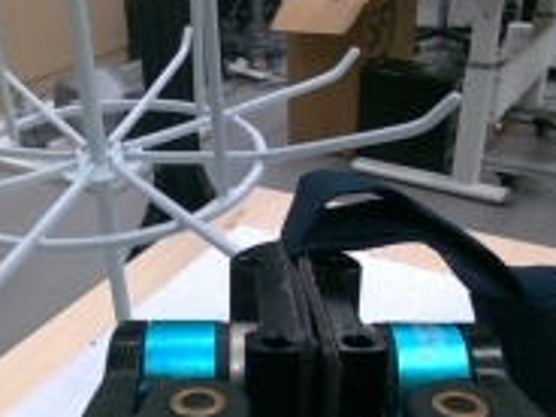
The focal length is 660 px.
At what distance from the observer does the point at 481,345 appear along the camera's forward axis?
87mm

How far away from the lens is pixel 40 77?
3078 millimetres

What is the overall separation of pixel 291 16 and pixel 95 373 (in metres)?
1.893

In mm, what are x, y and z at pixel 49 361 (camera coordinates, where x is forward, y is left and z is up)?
(450, 163, -109)

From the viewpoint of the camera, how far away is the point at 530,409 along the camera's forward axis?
0.254 ft

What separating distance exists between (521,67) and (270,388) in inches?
90.40

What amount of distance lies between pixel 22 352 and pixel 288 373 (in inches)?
17.05

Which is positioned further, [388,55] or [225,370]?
[388,55]

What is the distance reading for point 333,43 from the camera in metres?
2.163

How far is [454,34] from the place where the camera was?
3.552 m

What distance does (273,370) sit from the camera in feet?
0.263

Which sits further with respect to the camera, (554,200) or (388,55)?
(388,55)

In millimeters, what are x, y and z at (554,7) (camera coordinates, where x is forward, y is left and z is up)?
(2571, -1009, 731)

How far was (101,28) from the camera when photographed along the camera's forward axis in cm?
337.3

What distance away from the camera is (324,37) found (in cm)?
214.8

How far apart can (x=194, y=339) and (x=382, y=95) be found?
2.123 metres

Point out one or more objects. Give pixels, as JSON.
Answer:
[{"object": "navy strap", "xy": [494, 300]}]

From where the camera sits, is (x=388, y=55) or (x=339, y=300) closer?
(x=339, y=300)
